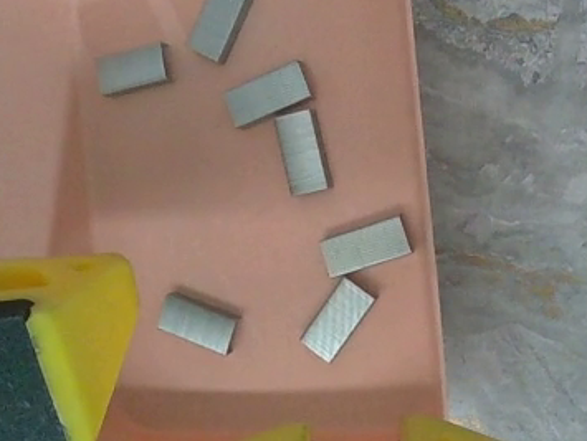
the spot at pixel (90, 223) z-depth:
233 mm
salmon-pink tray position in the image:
(174, 58)
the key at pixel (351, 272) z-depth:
Not found
